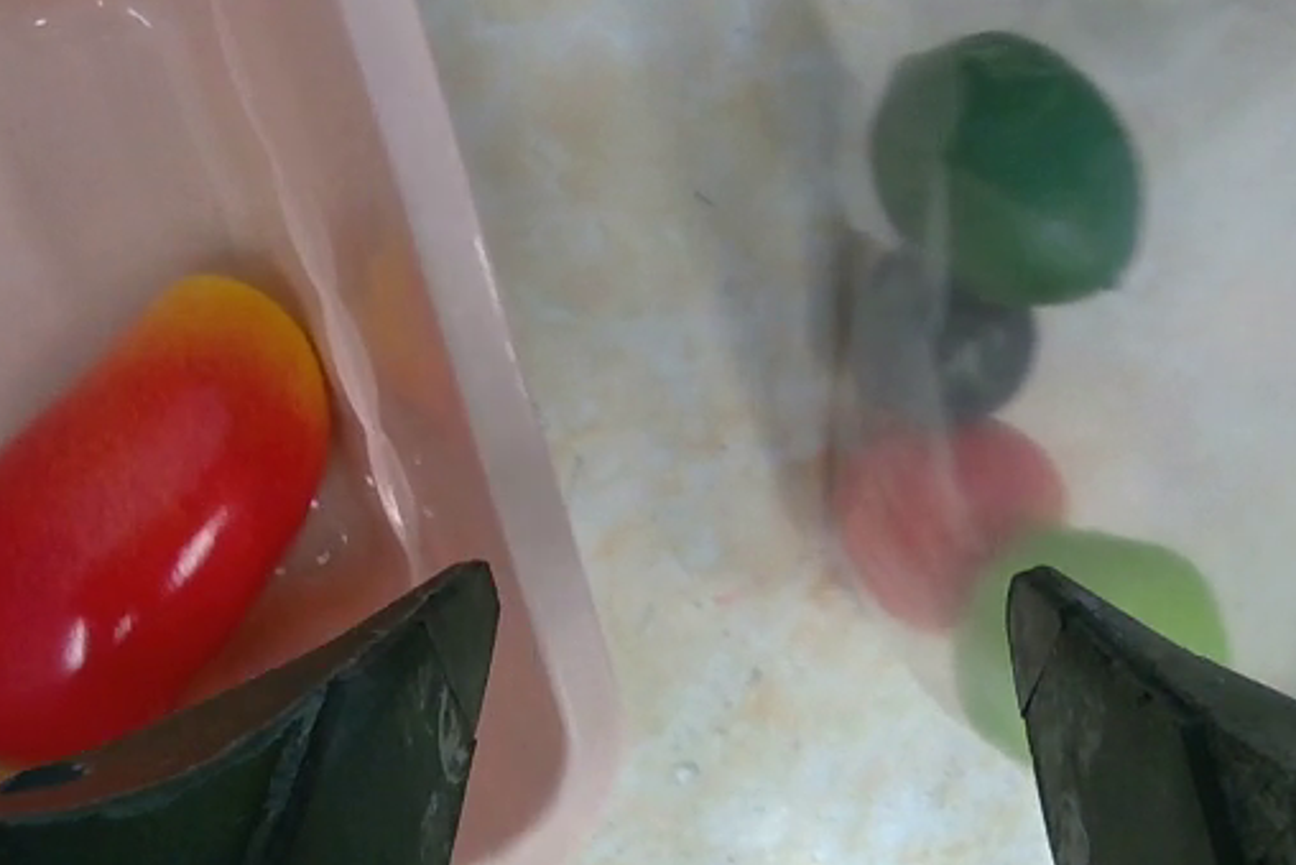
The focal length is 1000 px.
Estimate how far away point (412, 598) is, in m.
0.131
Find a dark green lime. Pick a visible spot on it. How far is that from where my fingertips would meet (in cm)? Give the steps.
Where the fingertips would meet: pixel (754, 594), depth: about 14.9 cm
Dark green lime: pixel (1003, 159), depth: about 25.7 cm
Ahead = object depth - fingertip depth = 25.7 - 14.9 = 10.8 cm
Right of the fingertips: about 6.5 cm
Down from the fingertips: about -9.8 cm
Total distance = sqrt(ahead^2 + right^2 + down^2) = sqrt(10.8^2 + 6.5^2 + (-9.8)^2) = 16.0 cm
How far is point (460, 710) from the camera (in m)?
0.133
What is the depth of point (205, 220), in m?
0.264
